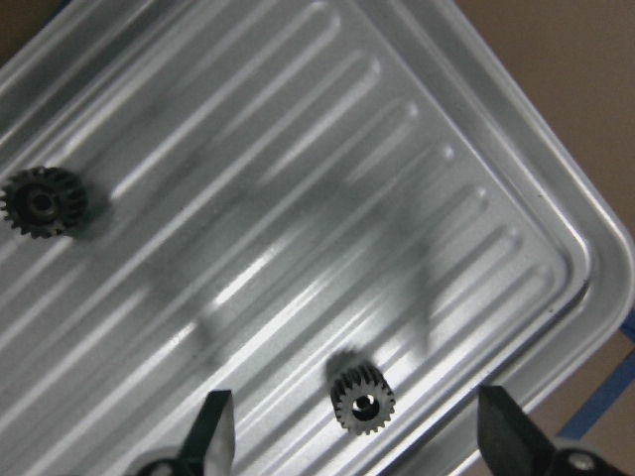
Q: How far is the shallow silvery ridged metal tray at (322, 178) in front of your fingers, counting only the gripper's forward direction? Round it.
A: 0.01 meters.
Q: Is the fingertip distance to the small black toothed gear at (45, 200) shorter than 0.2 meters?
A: Yes.
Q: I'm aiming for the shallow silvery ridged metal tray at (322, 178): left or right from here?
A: Left.
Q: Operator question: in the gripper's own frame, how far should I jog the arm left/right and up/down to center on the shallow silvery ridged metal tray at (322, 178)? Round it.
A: Left: 0.01 meters; up: 0.08 meters.
